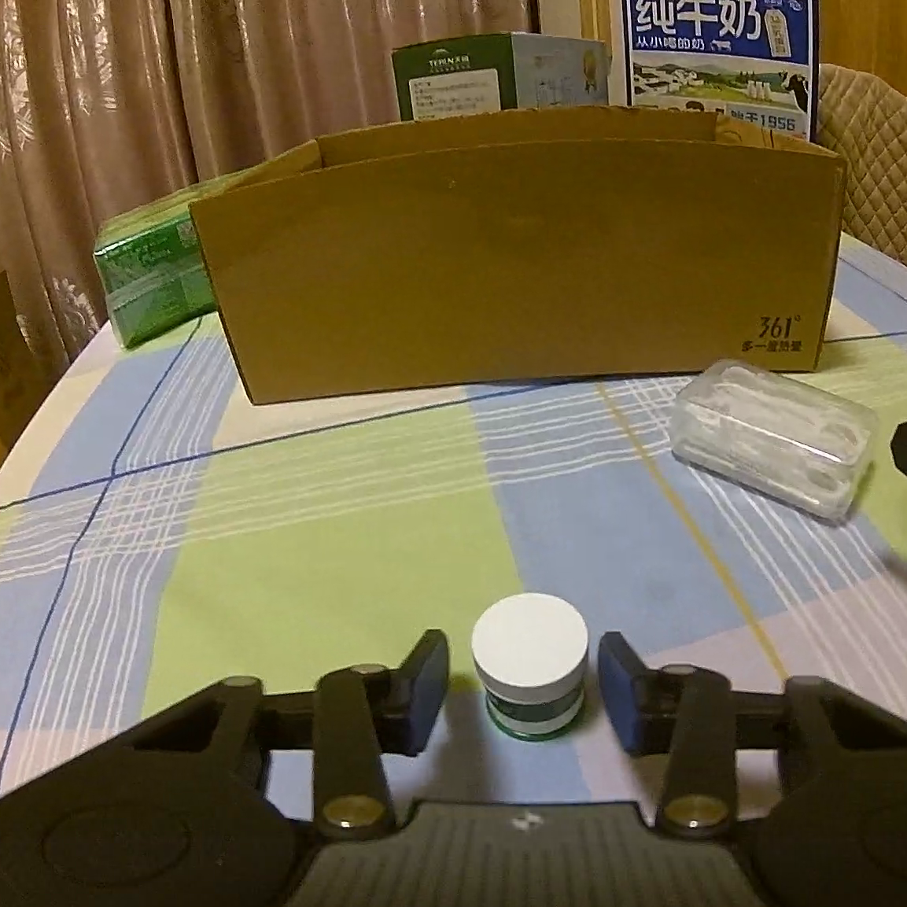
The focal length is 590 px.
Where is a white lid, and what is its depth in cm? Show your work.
Pixel: (531, 644)
Edges: (472, 648), (588, 648)
Span in the image = 588 - 472 = 116 px
Actual span ~ 2.8 cm
Depth = focal length * actual span / span in the image = 590 * 2.8 / 116 = 14.2 cm
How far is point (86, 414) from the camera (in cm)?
34.0
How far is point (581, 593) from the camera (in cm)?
20.4
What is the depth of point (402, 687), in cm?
11.0
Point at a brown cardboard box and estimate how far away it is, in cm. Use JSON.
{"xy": [583, 239], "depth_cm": 25.8}
